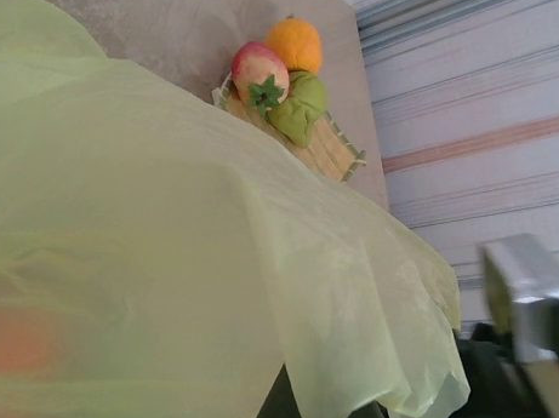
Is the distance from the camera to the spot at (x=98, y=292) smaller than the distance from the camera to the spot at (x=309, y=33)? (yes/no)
yes
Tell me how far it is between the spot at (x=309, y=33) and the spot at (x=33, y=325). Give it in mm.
About 375 millimeters, straight-line.
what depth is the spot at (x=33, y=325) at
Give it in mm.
253 millimeters.
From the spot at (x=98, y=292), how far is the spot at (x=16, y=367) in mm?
I'd say 51 millimeters.
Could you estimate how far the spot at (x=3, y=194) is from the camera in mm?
Its depth is about 259 millimeters.
